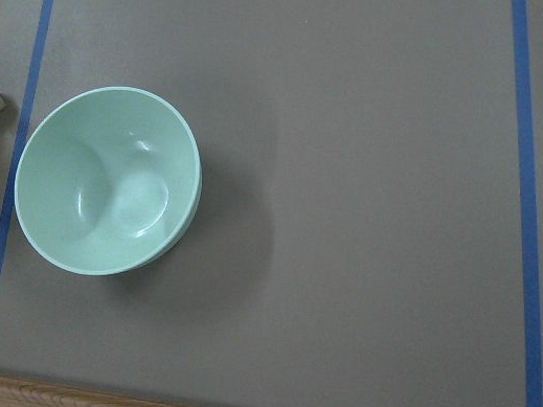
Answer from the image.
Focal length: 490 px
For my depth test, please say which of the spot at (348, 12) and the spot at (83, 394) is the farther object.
spot at (348, 12)
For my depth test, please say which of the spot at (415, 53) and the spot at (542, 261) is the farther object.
spot at (415, 53)
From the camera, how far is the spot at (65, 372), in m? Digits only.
0.354
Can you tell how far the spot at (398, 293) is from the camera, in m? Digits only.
0.339
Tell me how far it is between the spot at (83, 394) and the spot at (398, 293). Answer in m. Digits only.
0.236
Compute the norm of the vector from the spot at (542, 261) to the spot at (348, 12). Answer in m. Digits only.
0.239
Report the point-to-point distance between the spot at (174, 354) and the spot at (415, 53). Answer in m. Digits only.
0.292
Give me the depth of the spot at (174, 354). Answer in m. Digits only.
0.348
